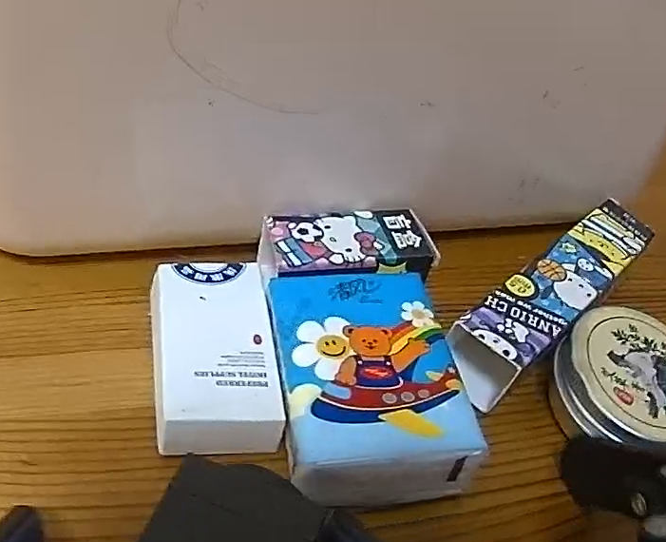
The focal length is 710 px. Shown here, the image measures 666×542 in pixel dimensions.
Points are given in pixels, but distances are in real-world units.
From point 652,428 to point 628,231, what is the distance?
0.09m

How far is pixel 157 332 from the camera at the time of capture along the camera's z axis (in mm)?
189

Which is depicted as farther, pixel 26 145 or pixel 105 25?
pixel 26 145

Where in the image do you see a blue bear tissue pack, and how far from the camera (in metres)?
(371, 389), 0.174 metres

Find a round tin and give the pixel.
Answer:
[634,381]

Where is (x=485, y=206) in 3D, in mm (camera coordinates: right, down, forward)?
(54, -23, 246)

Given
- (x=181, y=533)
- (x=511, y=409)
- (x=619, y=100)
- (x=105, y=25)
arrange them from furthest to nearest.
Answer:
1. (x=619, y=100)
2. (x=511, y=409)
3. (x=105, y=25)
4. (x=181, y=533)

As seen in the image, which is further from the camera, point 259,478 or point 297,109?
point 297,109

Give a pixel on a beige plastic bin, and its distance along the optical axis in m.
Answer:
(304, 67), 0.183 m

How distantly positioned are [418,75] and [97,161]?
0.09m

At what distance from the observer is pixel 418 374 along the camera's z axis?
0.592 ft

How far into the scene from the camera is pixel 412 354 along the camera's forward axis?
185 mm

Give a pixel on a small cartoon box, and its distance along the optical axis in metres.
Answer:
(348,237), 0.216 metres

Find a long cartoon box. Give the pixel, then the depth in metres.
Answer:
(551, 303), 0.211 metres

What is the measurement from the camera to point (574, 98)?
8.65 inches

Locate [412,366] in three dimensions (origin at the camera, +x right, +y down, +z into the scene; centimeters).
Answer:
(2.1, 2.4, 18.2)

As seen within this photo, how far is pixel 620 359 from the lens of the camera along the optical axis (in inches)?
7.94

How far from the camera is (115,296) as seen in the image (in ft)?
0.69

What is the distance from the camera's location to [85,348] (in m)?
0.19

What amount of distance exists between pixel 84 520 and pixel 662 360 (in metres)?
0.17

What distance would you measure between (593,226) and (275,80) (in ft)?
0.43

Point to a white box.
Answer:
(215, 358)

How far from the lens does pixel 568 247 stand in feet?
0.77
